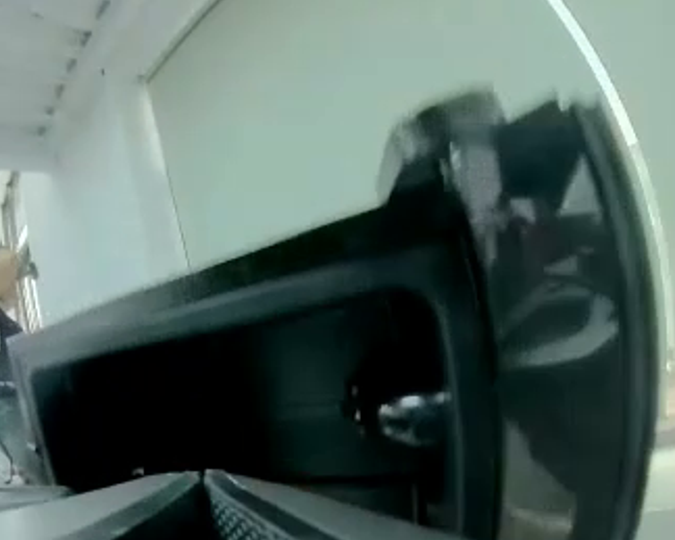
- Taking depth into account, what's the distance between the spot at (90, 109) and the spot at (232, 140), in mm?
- ~1203 mm
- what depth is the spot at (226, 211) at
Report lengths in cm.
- Somewhere near 137.9 cm.
